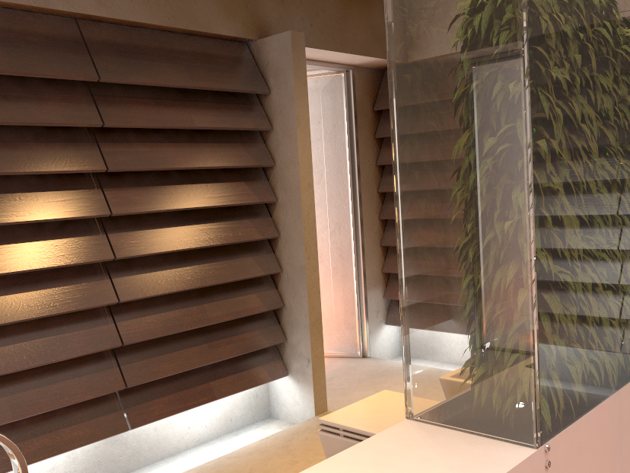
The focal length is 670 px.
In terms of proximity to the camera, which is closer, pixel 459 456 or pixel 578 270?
pixel 459 456

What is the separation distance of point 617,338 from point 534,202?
613 mm

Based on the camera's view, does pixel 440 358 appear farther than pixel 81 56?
No

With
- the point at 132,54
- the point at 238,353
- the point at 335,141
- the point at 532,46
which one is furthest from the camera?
the point at 335,141

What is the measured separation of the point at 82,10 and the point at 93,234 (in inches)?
37.5

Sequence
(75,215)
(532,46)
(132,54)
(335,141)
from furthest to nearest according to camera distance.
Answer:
(335,141), (132,54), (75,215), (532,46)

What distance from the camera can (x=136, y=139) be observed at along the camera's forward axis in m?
3.05

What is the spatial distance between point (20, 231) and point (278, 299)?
140cm

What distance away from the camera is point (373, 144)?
4.72m

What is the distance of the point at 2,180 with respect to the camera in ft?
8.65

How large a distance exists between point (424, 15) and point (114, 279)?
1917mm

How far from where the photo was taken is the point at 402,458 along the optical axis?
1.48 metres

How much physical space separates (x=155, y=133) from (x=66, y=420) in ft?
4.35

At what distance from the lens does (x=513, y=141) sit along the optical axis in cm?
144

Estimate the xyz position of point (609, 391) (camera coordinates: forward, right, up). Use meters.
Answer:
(1.78, 0.78, -0.41)

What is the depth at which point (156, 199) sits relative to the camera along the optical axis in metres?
3.07

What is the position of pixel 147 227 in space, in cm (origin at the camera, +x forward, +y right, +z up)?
(309, -76, 4)

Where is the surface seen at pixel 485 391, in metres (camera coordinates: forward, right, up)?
(1.55, 0.39, -0.36)

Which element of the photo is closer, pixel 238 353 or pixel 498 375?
pixel 498 375

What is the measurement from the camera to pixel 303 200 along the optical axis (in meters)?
3.49

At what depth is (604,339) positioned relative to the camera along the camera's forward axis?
175 centimetres

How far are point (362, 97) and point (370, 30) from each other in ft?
1.63

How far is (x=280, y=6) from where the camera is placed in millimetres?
3706
